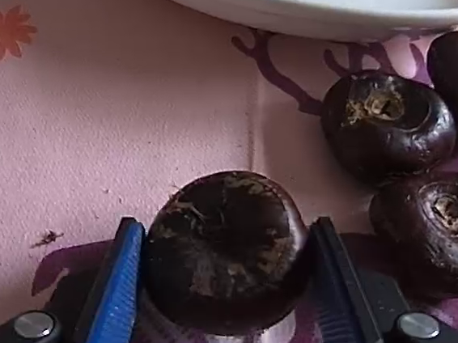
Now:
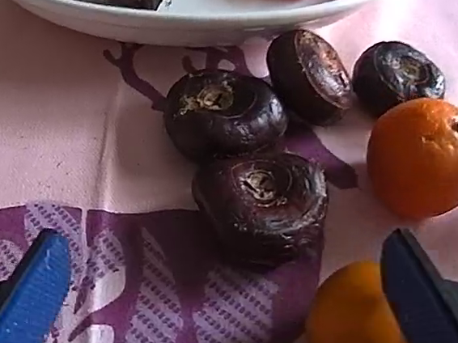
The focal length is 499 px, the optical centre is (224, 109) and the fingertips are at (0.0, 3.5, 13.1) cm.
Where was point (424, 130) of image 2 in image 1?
out of view
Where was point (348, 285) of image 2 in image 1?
out of view
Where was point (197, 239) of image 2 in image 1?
[370, 269]
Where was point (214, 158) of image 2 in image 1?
[390, 177]
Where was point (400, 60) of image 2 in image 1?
out of view
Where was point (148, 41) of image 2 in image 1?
[286, 30]
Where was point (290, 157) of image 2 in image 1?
out of view
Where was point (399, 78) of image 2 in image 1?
out of view
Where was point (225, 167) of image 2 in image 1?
[411, 190]
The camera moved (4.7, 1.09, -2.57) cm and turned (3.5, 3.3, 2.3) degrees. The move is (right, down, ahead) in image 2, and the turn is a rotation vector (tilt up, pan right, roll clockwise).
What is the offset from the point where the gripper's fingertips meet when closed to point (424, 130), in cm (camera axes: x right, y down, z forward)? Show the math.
Same point in image 1: out of view, so can't triangulate
Depth ≈ 16.3 cm
Right of the camera ≈ 6.9 cm
Down from the camera ≈ 0.7 cm
From the fingertips = (right, down, depth) − fingertips = (6.9, 0.7, 16.3) − (0.0, 3.5, 13.1) = (6.9, -2.8, 3.2) cm
Between the fingers? no
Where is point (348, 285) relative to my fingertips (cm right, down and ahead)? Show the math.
Same point in image 1: out of view, so can't triangulate
Depth ≈ 12.3 cm
Right of the camera ≈ 3.3 cm
Down from the camera ≈ 4.6 cm
From the fingertips = (right, down, depth) − fingertips = (3.3, 4.6, 12.3) − (0.0, 3.5, 13.1) = (3.3, 1.1, -0.8) cm
Between the fingers? maybe
